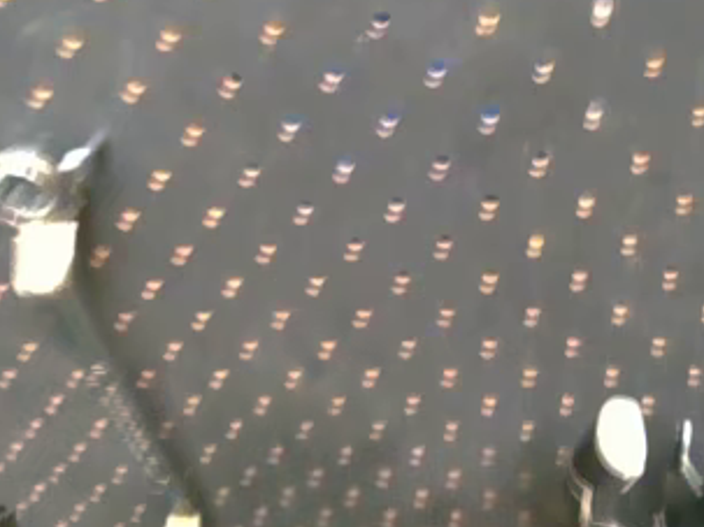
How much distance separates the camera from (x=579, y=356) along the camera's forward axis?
23.4 centimetres

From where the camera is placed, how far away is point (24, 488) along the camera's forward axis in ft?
1.019

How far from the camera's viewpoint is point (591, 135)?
0.618ft

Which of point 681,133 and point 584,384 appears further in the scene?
point 584,384

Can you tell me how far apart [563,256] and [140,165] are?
120 millimetres

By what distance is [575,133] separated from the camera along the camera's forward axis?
189 millimetres

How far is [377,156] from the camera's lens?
0.199 m

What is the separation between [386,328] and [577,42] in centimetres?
10.3

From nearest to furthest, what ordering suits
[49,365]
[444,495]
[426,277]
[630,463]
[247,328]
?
[630,463]
[426,277]
[247,328]
[49,365]
[444,495]

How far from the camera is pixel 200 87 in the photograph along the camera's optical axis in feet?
0.629

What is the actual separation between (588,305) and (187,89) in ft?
0.422

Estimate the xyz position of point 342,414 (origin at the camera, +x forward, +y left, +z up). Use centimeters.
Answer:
(26.2, 0.3, -5.3)

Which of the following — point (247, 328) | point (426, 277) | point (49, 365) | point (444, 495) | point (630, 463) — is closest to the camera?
point (630, 463)

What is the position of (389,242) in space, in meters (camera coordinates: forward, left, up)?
(0.215, -0.011, 0.006)

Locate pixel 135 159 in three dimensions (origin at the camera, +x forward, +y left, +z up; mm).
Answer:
(207, 59, 28)

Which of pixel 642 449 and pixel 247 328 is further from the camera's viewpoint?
pixel 247 328

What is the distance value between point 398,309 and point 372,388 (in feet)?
0.120

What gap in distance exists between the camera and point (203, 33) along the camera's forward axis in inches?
7.20

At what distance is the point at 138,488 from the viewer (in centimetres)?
30.1

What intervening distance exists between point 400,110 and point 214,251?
0.236 ft

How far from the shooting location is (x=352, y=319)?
0.769 feet

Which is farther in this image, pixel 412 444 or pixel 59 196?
pixel 412 444

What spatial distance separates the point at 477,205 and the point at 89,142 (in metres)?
0.106
